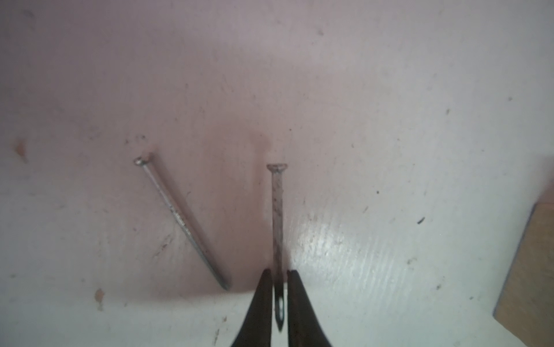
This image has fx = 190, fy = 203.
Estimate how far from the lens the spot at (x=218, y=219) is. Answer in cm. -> 8.7 cm
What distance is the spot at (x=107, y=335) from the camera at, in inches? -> 3.6 in
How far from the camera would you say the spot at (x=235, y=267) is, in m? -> 0.093 m
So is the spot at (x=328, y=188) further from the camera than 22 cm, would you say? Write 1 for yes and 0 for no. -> 0
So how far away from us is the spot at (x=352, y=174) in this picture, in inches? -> 3.6 in
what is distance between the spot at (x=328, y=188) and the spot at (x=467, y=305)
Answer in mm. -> 128 mm
